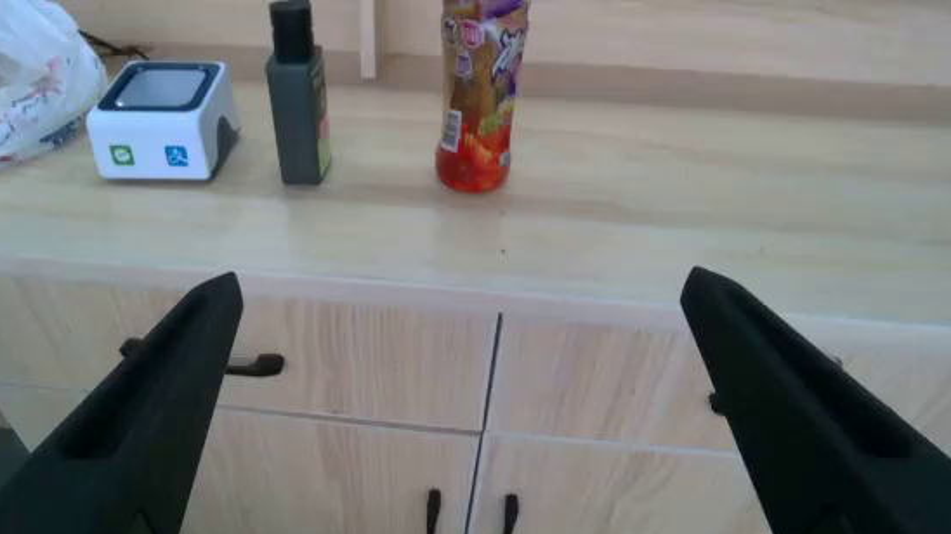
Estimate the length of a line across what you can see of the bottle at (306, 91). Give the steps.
Physical size ≈ 4.4 cm
Endpoints: (272, 95), (325, 90)
Size in the image = √((325 − 272)² + (95 − 90)²) = 53 px
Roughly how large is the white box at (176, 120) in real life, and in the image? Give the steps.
Physical size ≈ 12.8 cm
Endpoints: (87, 120), (238, 120)
Size in the image = 238 − 87 = 151 px
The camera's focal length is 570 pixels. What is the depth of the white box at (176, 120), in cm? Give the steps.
Depth = focal length × physical size / size in the image = 570 × 12.8 / 151 = 48.3 cm
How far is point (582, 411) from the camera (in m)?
0.470
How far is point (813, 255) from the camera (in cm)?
44.0
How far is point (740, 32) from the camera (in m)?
0.685
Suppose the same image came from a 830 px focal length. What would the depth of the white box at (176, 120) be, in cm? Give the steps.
Depth = focal length × physical size / size in the image = 830 × 12.8 / 151 = 70.4 cm
